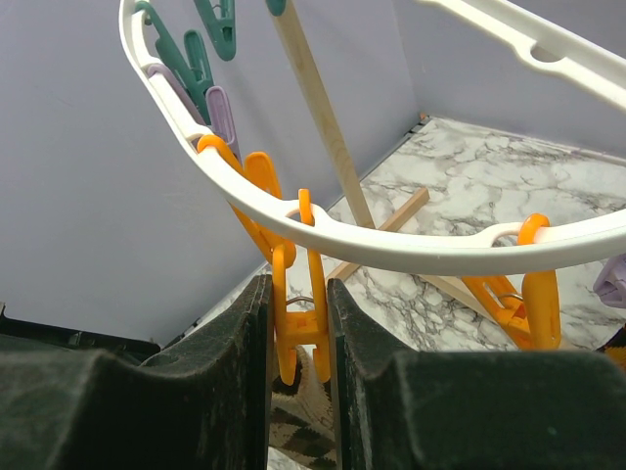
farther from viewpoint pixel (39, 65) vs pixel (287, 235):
pixel (39, 65)
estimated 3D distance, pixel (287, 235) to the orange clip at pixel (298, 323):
1.4 inches
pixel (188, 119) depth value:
6.2 inches
